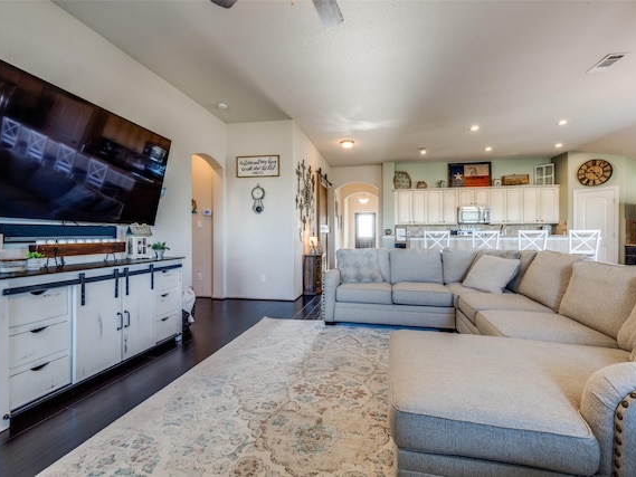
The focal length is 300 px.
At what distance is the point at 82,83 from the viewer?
8.53ft

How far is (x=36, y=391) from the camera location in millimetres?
1811

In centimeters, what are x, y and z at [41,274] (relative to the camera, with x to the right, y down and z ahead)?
(-164, 21, 183)

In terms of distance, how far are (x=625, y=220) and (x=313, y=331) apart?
286 inches

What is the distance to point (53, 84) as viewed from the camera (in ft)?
7.54

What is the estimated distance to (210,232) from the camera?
5.13 m

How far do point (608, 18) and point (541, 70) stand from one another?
0.79 meters

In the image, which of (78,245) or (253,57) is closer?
(78,245)

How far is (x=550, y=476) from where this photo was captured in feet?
3.01

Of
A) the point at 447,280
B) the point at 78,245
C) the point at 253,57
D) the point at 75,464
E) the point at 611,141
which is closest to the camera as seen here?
the point at 75,464

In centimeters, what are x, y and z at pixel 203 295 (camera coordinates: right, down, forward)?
(-194, 98, 517)

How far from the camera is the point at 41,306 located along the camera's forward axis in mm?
1850

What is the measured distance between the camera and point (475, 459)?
99 cm

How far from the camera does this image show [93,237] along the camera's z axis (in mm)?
2639

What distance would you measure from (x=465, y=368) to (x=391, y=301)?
2.06m

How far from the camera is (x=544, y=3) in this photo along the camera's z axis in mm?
2228

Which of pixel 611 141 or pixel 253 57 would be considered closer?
pixel 253 57

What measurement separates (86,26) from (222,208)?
2.65 metres

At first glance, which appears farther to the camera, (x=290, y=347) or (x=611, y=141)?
(x=611, y=141)

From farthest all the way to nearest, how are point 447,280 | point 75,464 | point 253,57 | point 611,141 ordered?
point 611,141, point 447,280, point 253,57, point 75,464

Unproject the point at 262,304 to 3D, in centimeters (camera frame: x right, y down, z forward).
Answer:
(-84, 100, 455)

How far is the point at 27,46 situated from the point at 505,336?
383 cm

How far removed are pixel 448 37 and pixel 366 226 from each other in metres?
10.6
